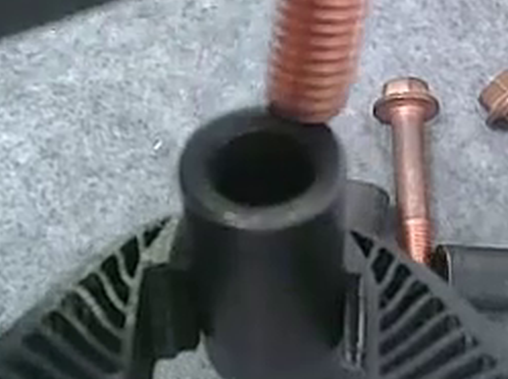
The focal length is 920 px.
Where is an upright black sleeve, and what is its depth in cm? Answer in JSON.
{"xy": [262, 241], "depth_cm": 9.6}
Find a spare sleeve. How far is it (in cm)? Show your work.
Position in the image: (502, 276)
Endpoints: (496, 247), (496, 312)
Apparent span = 312 - 247 = 65 px
Physical span ≈ 1.8 cm
Distance from the camera = focal length · physical span / apparent span = 920 · 1.8 / 65 = 25.5 cm
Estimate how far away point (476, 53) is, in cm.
31.8
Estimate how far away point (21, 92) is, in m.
0.282
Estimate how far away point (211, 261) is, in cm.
10.1
